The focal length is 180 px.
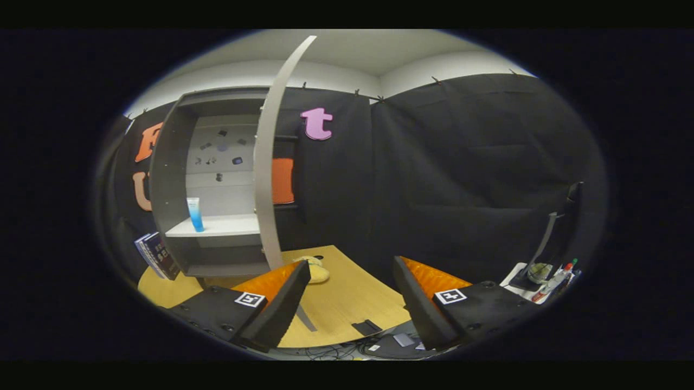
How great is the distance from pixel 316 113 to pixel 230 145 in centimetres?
61.5

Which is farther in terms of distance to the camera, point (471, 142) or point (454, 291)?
point (471, 142)

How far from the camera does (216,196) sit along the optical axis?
0.61 meters

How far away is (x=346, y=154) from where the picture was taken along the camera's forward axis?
111.5 cm

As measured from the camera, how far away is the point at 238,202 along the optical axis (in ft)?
2.19

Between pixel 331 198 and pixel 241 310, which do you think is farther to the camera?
pixel 331 198

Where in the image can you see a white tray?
[505,282]

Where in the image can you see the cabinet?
[173,178]

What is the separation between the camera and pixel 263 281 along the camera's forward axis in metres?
0.10

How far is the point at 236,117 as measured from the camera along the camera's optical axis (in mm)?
594

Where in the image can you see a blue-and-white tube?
(194, 214)

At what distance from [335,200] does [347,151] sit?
0.38m

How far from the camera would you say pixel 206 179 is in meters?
0.57

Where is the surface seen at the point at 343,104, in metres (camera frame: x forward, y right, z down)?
(1.092, -0.054, -0.798)

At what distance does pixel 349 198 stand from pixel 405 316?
0.86 meters

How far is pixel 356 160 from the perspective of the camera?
1.16m

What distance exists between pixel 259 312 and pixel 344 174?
1086 mm

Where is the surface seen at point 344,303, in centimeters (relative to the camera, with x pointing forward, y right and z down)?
(50.9, -2.4, 39.4)

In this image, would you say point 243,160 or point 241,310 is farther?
point 243,160

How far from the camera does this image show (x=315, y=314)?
43.8 cm
